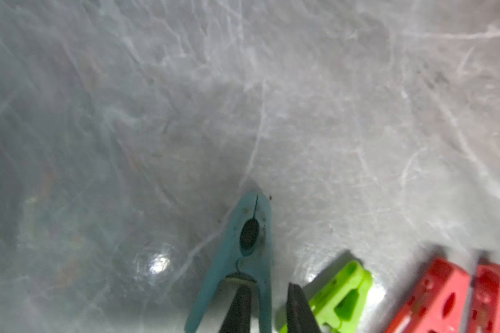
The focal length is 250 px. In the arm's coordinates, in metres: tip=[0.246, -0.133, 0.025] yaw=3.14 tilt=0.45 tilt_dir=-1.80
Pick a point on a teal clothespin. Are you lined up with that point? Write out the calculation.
Teal clothespin: pixel (241, 257)
Where the gripper would land: (271, 284)
Offset right in the picture ≈ -0.012 m
Offset up in the picture ≈ 0.012 m
Picture right, in the arm's axes = (cos(yaw), sin(yaw)) = (cos(3.14), sin(3.14)) = (-1.000, 0.002)
Picture up, in the arm's axes = (-sin(yaw), cos(yaw)) = (-0.002, -1.000)
Move = offset right × picture right + offset up × picture up = -0.012 × (-1.000, 0.002) + 0.012 × (-0.002, -1.000) = (0.012, -0.012) m
Target = tip + move = (0.246, -0.133) + (0.012, -0.012) = (0.258, -0.145) m
Length of the move = √(0.012² + (-0.012)²) = 0.017 m
Lined up (within 0.02 m)? 0.017 < 0.02, so yes
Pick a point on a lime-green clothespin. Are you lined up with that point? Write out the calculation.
Lime-green clothespin: pixel (336, 302)
Where the gripper would land: (271, 284)
Offset right in the picture ≈ 0.027 m
Offset up in the picture ≈ -0.007 m
Picture right, in the arm's axes = (cos(yaw), sin(yaw)) = (cos(3.14), sin(3.14)) = (-1.000, 0.002)
Picture up, in the arm's axes = (-sin(yaw), cos(yaw)) = (-0.002, -1.000)
Move = offset right × picture right + offset up × picture up = 0.027 × (-1.000, 0.002) + (-0.007) × (-0.002, -1.000) = (-0.027, 0.007) m
Target = tip + move = (0.246, -0.133) + (-0.027, 0.007) = (0.219, -0.126) m
Length of the move = √((-0.027)² + 0.007²) = 0.028 m
Lined up (within 0.02 m)? 0.028 ≥ 0.02, so no
